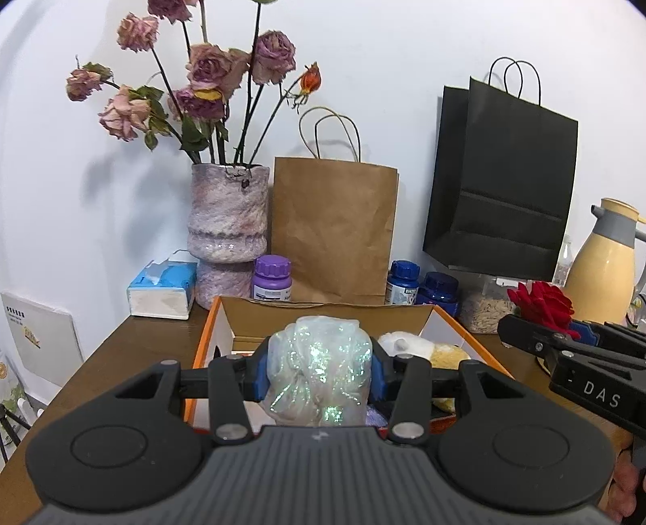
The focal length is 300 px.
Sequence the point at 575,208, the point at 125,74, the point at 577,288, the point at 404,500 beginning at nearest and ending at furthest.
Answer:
the point at 404,500
the point at 577,288
the point at 125,74
the point at 575,208

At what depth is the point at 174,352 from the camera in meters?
0.358

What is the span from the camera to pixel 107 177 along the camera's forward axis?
49.8 centimetres

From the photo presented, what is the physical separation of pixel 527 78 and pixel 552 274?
1.380 ft

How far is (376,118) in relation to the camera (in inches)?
19.04

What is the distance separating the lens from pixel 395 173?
461 millimetres

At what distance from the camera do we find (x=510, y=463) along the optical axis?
4.1 centimetres

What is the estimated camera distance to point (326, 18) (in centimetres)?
41.0

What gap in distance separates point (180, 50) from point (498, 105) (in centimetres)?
58.5

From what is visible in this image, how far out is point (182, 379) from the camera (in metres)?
0.091

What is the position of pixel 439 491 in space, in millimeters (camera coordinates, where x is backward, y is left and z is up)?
(-39, -21, -39)

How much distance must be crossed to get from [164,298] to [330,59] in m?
0.492

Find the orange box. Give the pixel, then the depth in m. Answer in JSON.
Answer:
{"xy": [451, 322], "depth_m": 0.396}

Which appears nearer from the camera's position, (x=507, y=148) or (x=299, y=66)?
(x=507, y=148)

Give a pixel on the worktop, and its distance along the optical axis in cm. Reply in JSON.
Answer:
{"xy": [120, 348], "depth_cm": 33.6}

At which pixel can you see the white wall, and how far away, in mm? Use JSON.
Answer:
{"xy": [383, 61], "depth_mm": 443}

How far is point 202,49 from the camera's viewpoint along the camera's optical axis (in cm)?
25.6

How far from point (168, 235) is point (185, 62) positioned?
1.145 ft

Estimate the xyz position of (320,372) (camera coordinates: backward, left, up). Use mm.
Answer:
(-118, 0, -42)

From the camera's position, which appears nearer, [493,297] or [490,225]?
[490,225]

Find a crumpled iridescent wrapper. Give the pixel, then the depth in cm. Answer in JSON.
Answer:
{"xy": [319, 372], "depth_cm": 11.8}
